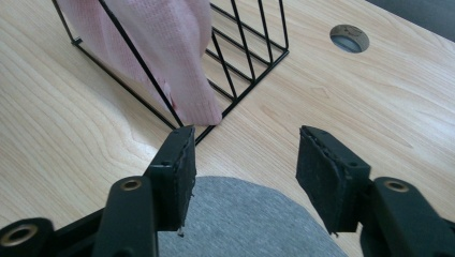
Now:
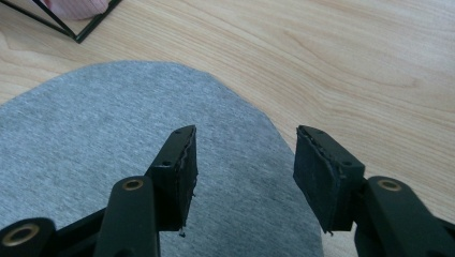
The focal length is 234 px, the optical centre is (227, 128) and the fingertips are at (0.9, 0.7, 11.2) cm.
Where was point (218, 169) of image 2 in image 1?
out of view
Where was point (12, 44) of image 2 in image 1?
[135, 135]
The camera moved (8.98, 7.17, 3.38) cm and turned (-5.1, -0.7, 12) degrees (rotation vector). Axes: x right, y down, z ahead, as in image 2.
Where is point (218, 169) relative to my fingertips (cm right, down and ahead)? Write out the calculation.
Match in image 1: out of view, so can't triangulate
Depth by eye ≈ 13.5 cm
Right of the camera = (x - centre x) × depth / focal length = (218 - 227) × 13.5 / 234 = -0.5 cm
Down from the camera = (y - centre y) × depth / focal length = (169 - 128) × 13.5 / 234 = 2.4 cm
From the fingertips = (right, down, depth) - fingertips = (-0.5, 2.4, 13.5) - (0.9, 0.7, 11.2) = (-1.4, 1.7, 2.3) cm
Between the fingers? no
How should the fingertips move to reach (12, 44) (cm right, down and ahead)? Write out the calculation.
Match in image 1: (135, 135)
Lens distortion: small
With the camera's turn undone = (135, 135) rotated by (5.1, 0.7, -12) degrees = (140, 133)
Shift in x = 140 - 12 = 128 px
Pixels from centre = 140 - 227 = -87 px
Depth = (focal length × move right - pixels from centre × move ahead) / shift = (234 × 8.98 - (-87) × 3.38) / 128 = (2101.32 - (-294.06)) / 128 = 2395.38 / 128 = 18.7 cm
Right of the camera = (x - centre x) × depth / focal length = (12 - 227) × 18.7 / 234 = -17.2 cm
Down from the camera = (y - centre y) × depth / focal length = (44 - 128) × 18.7 / 234 = -6.7 cm
From the fingertips = (right, down, depth) - fingertips = (-17.2, -6.7, 18.7) - (0.9, 0.7, 11.2) = (-18.1, -7.4, 7.5) cm
Between the fingers? no
